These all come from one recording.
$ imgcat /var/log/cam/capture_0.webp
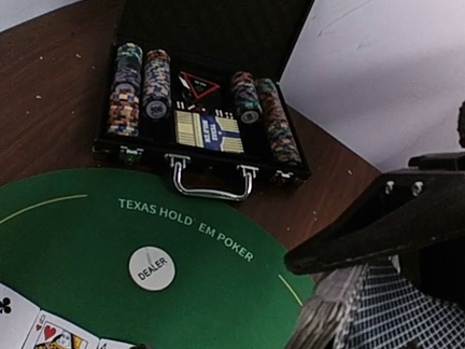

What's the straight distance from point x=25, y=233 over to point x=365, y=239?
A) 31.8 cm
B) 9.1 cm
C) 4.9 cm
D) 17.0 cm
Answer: A) 31.8 cm
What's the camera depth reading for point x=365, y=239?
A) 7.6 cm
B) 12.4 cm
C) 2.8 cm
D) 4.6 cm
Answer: B) 12.4 cm
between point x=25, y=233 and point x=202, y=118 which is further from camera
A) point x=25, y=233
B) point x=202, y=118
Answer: B) point x=202, y=118
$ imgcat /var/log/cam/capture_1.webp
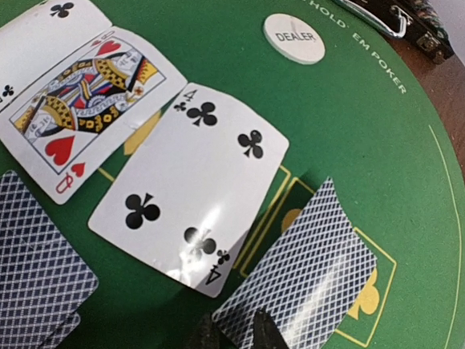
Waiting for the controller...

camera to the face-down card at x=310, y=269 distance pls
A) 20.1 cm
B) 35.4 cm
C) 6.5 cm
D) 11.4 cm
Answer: D) 11.4 cm
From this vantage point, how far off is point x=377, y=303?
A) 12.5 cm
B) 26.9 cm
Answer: A) 12.5 cm
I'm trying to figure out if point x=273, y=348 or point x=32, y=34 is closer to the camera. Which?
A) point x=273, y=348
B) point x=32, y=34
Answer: A) point x=273, y=348
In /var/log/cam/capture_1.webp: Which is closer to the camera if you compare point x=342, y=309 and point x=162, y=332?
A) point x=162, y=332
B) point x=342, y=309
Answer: A) point x=162, y=332
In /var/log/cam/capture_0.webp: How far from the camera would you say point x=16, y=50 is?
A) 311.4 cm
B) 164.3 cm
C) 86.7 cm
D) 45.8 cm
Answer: D) 45.8 cm
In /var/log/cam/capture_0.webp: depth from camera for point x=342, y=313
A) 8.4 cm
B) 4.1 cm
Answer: A) 8.4 cm
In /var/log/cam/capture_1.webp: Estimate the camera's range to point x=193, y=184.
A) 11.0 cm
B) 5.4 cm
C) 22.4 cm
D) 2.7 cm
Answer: A) 11.0 cm
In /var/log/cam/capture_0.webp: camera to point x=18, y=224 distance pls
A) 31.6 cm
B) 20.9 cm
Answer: A) 31.6 cm
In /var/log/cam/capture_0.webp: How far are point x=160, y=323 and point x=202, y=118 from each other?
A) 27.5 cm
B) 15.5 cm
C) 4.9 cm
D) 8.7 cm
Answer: A) 27.5 cm
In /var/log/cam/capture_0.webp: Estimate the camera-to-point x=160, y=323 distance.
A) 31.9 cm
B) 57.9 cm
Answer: A) 31.9 cm
